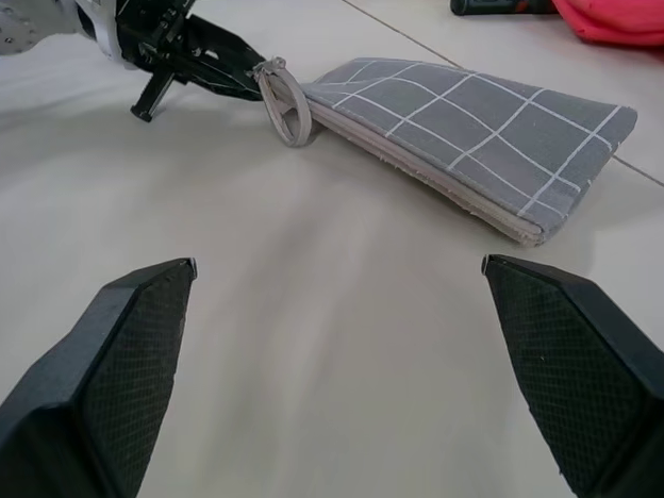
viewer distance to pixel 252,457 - 5 inches
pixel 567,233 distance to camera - 8 inches
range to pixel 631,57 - 16 inches
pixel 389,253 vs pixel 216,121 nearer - pixel 389,253
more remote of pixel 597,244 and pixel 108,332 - pixel 597,244
